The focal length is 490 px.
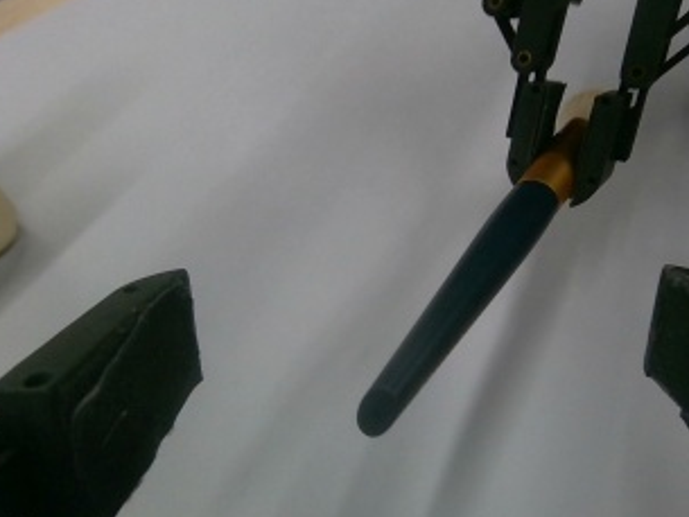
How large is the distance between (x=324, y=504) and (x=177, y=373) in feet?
0.362

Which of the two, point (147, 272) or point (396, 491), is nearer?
point (396, 491)

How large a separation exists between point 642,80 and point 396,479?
15.9cm

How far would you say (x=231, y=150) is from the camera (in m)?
0.287

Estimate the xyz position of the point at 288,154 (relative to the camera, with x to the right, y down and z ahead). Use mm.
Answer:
(-32, -59, 281)

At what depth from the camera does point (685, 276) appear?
8.1 cm

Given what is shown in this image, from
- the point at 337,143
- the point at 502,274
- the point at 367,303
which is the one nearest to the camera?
the point at 502,274

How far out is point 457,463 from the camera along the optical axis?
176 mm

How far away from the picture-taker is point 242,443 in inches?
7.32

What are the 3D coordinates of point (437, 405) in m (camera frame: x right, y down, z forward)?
(0.036, 0.057, 0.190)

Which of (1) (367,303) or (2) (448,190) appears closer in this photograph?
(1) (367,303)

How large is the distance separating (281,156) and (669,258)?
0.678 feet

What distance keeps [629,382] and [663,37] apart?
0.127m

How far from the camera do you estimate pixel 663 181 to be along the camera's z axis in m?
0.252

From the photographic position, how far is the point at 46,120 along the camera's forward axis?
0.312m

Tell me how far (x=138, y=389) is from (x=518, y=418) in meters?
0.152

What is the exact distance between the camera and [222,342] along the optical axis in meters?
0.212

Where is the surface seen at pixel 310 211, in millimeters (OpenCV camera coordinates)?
(-17, -24, 254)

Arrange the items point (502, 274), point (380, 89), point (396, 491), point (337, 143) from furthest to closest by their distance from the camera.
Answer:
1. point (380, 89)
2. point (337, 143)
3. point (396, 491)
4. point (502, 274)

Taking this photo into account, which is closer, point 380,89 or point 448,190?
point 448,190

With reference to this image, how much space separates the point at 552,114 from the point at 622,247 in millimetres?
90

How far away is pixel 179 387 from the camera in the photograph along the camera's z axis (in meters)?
0.086

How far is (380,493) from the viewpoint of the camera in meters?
0.172
